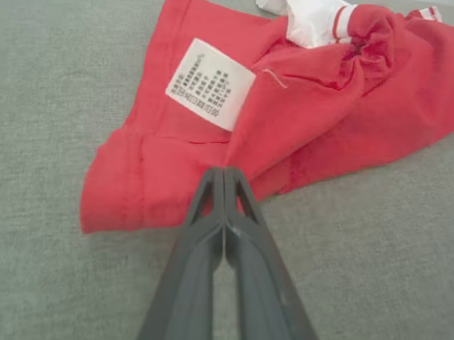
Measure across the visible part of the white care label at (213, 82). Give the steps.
Real size ~ 2.8 cm
Edges: (195, 113), (228, 57)
Apparent size = sqrt((228 - 195)**2 + (113 - 57)**2) = 65 px
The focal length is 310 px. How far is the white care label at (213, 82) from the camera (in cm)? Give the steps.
Depth = focal length * real size / apparent size = 310 * 2.8 / 65 = 13.4 cm
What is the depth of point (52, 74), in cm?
19.4
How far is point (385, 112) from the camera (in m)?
0.194
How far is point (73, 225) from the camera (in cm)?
14.1
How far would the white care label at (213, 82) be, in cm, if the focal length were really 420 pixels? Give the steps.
Depth = focal length * real size / apparent size = 420 * 2.8 / 65 = 18.1 cm
